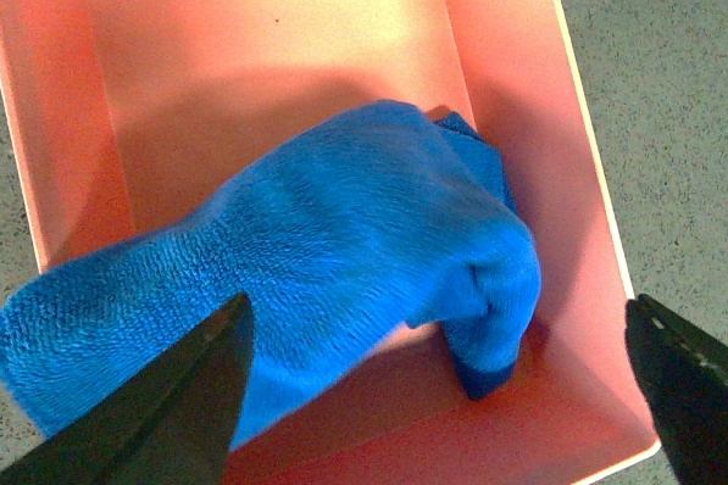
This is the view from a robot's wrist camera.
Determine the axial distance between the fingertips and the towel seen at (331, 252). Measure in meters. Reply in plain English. The forward offset of the towel seen at (331, 252) from the gripper's fingertips along the tool axis is 0.065 meters.
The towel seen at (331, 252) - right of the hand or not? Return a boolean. false
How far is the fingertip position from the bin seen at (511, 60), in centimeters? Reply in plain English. The Euclidean distance from the gripper fingertips to the bin seen at (511, 60) is 20.6 centimeters.
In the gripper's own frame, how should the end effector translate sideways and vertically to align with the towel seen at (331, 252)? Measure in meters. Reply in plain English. Aligning the claw with the towel seen at (331, 252) in gripper coordinates takes 0.029 meters left and 0.034 meters down.
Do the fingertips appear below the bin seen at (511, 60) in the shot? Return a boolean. True.
